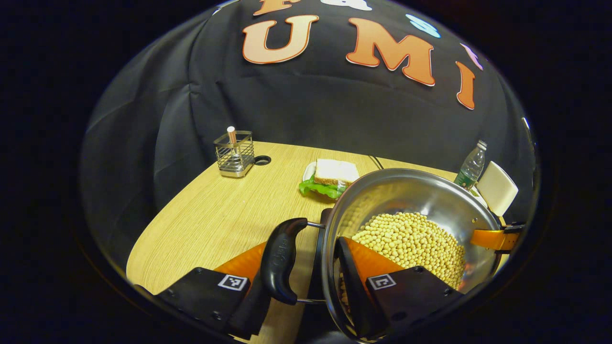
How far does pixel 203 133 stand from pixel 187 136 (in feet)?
0.269

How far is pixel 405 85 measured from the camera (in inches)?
13.34

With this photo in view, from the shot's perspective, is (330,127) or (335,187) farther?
(330,127)

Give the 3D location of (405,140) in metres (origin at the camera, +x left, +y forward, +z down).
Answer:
(-0.372, 0.462, -0.138)

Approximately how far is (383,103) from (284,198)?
0.456 meters

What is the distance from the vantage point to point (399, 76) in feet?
1.069

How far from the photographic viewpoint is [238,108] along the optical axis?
51.8 centimetres

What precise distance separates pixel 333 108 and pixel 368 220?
1.401 feet

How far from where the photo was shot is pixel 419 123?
406mm

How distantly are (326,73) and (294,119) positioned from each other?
0.728 ft

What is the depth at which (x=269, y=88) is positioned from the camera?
45.0 centimetres

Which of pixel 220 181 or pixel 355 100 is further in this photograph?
pixel 355 100

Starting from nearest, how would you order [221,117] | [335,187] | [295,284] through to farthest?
1. [295,284]
2. [335,187]
3. [221,117]

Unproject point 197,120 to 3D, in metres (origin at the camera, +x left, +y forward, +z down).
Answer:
(0.473, 0.496, -0.261)

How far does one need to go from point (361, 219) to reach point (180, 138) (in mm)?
664

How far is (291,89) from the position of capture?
17.53 inches

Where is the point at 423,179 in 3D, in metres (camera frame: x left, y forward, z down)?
(-0.177, 0.177, 0.011)

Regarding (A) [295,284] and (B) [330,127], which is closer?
(A) [295,284]

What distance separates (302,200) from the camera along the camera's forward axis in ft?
1.000

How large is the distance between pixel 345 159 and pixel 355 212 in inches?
13.12

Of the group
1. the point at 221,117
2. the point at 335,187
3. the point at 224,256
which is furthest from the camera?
the point at 221,117

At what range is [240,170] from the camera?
1.110 feet

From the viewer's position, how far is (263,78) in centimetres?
42.6
